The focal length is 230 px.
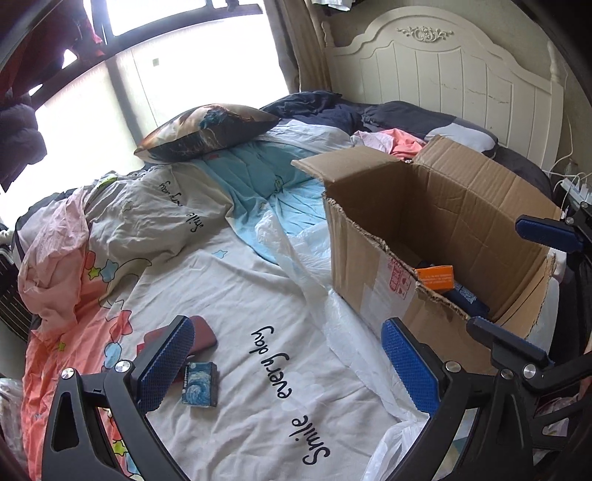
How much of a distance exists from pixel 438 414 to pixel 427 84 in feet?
4.403

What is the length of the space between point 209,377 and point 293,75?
1.504 metres

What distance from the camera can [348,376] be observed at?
0.796ft

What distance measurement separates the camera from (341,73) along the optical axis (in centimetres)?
114.3

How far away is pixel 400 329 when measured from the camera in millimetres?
92

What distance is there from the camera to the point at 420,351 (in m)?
0.074

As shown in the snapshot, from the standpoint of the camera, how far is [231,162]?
549mm

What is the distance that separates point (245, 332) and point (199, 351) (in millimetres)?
74

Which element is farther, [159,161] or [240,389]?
[159,161]

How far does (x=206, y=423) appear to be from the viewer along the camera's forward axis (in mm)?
222

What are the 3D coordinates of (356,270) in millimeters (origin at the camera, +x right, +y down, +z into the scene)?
(72, 17, 229)

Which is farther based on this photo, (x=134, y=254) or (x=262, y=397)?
(x=134, y=254)

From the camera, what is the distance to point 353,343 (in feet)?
0.870

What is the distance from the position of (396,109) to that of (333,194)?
36.34 inches

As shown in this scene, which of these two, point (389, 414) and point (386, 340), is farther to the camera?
point (389, 414)

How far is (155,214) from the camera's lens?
44.9cm

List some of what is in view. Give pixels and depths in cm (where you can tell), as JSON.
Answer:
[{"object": "clear plastic sheet", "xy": [333, 326]}, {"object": "small blue painted box", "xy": [199, 384], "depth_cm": 24.4}, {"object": "rumpled printed quilt", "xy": [229, 281], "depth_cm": 39.6}, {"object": "patterned pillow", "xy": [207, 131], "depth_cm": 50.3}, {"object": "white headboard", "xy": [444, 74]}]

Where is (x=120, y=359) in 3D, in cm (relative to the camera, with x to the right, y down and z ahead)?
(-31.3, 19.7, 30.7)
